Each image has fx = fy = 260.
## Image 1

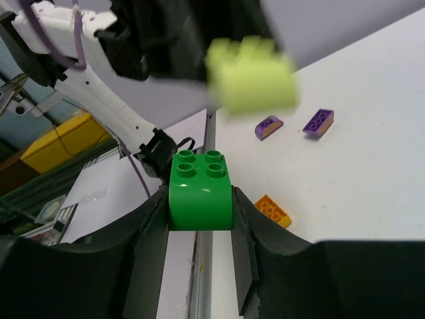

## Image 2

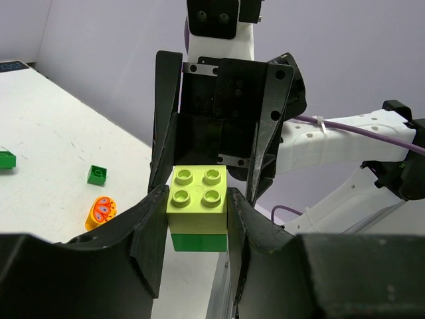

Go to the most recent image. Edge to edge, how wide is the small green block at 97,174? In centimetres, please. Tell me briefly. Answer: Edge to edge, the small green block at 97,174 spans 3.3 cm.
